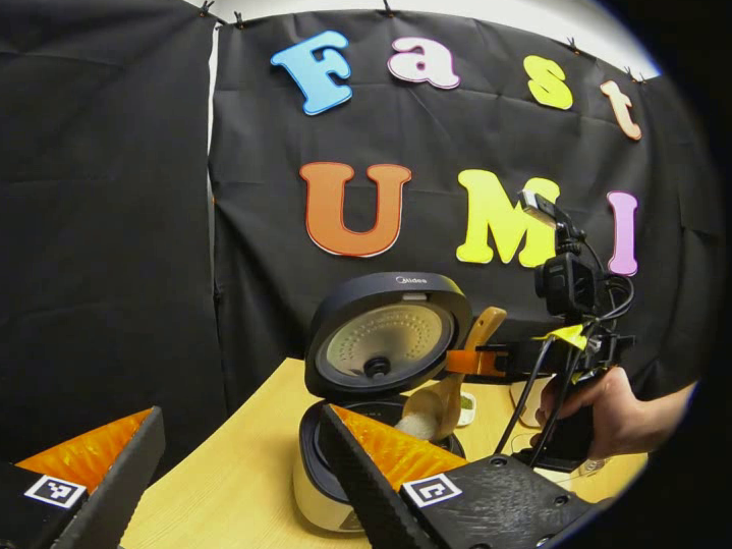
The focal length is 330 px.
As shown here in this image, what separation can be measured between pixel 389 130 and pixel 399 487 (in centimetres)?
96.3

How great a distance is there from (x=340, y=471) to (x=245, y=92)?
108.8 cm

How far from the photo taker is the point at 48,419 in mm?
393

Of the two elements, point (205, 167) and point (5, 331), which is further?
point (205, 167)

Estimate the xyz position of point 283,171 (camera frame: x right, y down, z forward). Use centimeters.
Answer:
(-22.6, -34.4, 88.9)

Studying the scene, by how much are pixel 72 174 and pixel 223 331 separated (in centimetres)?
71.9

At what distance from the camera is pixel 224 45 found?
77.7 centimetres

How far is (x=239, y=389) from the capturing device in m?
1.01

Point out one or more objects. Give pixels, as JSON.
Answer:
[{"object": "rice cooker", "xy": [338, 490]}]

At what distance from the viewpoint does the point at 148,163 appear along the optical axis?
62.2 cm

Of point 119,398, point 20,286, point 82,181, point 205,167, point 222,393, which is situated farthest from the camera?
point 222,393

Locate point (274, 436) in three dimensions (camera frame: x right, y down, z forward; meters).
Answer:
(-0.146, 0.346, 0.523)

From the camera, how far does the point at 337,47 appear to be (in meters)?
0.81

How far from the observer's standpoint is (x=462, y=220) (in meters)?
0.91

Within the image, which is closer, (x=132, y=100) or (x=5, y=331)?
(x=5, y=331)

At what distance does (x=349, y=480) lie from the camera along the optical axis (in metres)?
0.10

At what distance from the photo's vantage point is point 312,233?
0.92 metres

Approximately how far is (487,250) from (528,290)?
199 mm
